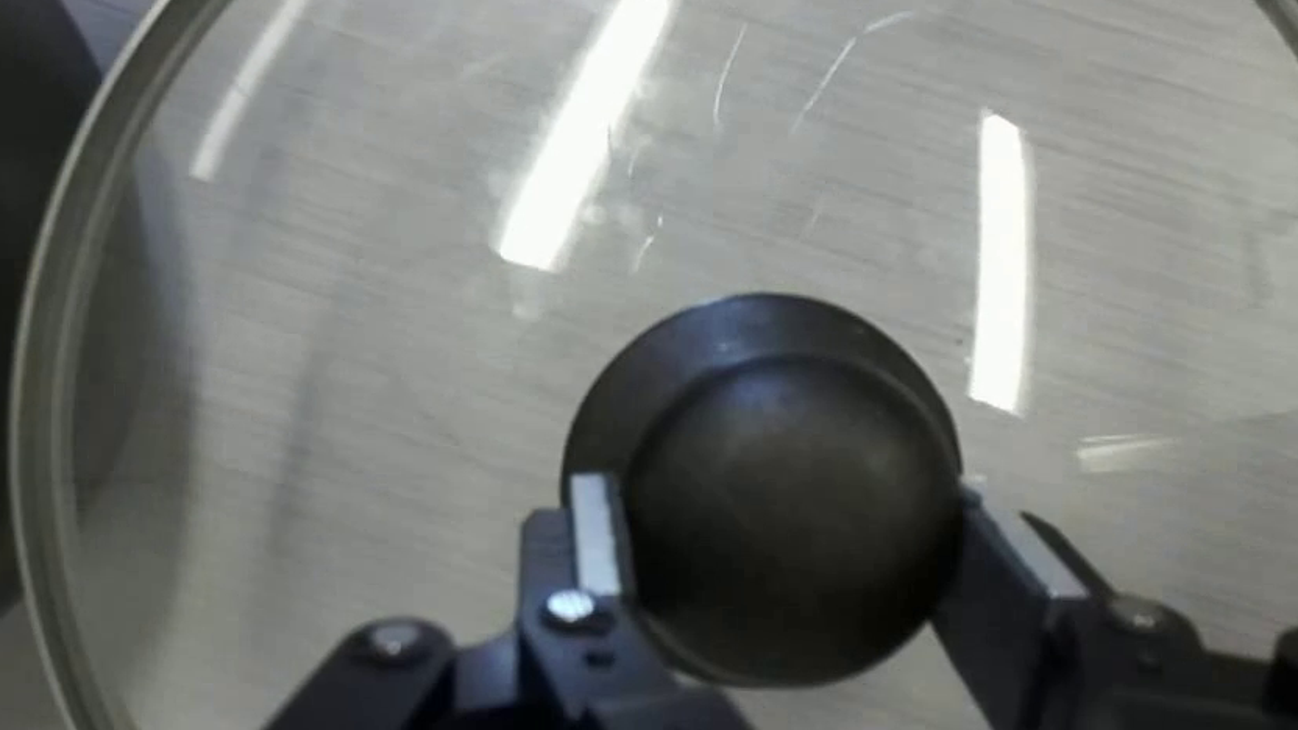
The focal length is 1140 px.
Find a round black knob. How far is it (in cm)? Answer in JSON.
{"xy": [760, 423], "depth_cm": 15.4}
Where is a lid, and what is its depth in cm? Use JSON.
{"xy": [532, 99], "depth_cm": 29.8}
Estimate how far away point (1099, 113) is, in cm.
28.0
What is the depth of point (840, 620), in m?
0.152
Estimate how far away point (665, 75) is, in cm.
29.2
